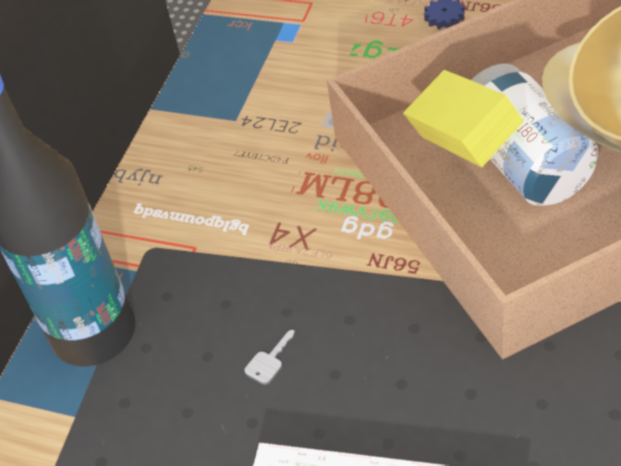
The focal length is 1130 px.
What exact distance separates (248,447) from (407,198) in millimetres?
251

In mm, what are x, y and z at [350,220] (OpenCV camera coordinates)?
(37, -11, 1031)

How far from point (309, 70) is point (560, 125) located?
0.305 metres

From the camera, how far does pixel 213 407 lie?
3.017 ft

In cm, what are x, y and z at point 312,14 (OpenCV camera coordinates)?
(0.2, -23.7, 122.9)

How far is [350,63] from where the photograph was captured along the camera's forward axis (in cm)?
117.0

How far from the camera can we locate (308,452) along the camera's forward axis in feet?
2.734

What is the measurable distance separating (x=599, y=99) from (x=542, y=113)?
0.193 ft

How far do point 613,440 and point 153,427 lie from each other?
14.17 inches

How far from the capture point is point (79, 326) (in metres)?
0.918

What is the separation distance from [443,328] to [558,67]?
0.907 ft

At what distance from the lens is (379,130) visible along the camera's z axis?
1.097m

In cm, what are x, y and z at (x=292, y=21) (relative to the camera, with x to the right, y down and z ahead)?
(-2.0, -22.9, 122.5)

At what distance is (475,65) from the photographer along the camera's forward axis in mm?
1115

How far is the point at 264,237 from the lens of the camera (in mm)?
1031

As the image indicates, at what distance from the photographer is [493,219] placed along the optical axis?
3.305 ft

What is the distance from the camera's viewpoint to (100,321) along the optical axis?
3.037ft
